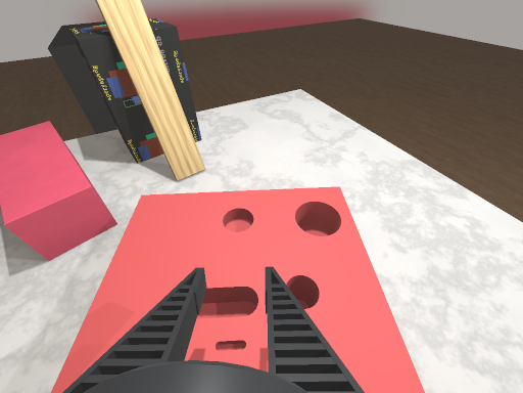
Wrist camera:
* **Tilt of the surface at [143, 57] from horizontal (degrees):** 65
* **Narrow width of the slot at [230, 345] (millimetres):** 5
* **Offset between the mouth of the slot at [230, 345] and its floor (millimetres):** 7
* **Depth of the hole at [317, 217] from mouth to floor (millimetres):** 37
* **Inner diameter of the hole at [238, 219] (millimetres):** 29
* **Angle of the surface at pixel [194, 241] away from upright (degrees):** 90
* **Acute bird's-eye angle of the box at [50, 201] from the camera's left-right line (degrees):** 47
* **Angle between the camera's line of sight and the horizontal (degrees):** 45
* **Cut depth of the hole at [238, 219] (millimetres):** 14
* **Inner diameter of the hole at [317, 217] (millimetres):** 42
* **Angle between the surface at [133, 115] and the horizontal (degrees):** 90
